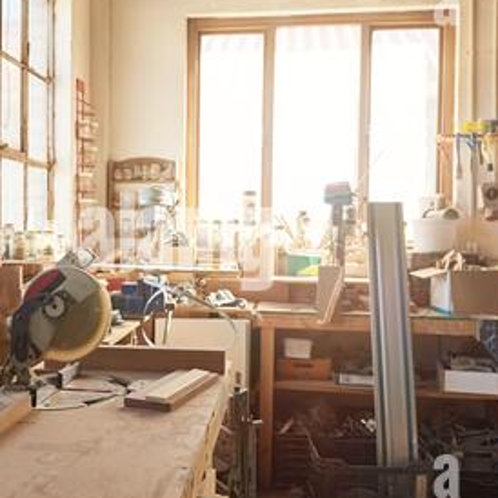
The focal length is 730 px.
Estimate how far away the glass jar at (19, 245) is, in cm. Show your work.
Opposite edges: (20, 230), (19, 260)
Physical size ≈ 12.8 cm
Size in the image = sqrt((20 - 19)^2 + (260 - 230)^2) = 30 px
Distance from the camera = focal length * physical size / size in the image = 730 * 12.8 / 30 = 311.5 cm
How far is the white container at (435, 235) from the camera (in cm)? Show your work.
Opposite edges: (412, 234), (458, 234)
Physical size ≈ 24.8 cm
Size in the image = 458 - 412 = 46 px
Distance from the camera = focal length * physical size / size in the image = 730 * 24.8 / 46 = 393.6 cm
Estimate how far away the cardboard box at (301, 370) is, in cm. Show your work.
Opposite edges: (276, 368), (332, 369)
Physical size ≈ 29.0 cm
Size in the image = sqrt((332 - 276)^2 + (369 - 368)^2) = 56 px
Distance from the camera = focal length * physical size / size in the image = 730 * 29.0 / 56 = 378.0 cm
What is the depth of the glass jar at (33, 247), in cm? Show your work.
Opposite edges: (32, 230), (33, 261)
Physical size ≈ 13.5 cm
Size in the image = sqrt((33 - 32)^2 + (261 - 230)^2) = 31 px
Distance from the camera = focal length * physical size / size in the image = 730 * 13.5 / 31 = 317.9 cm
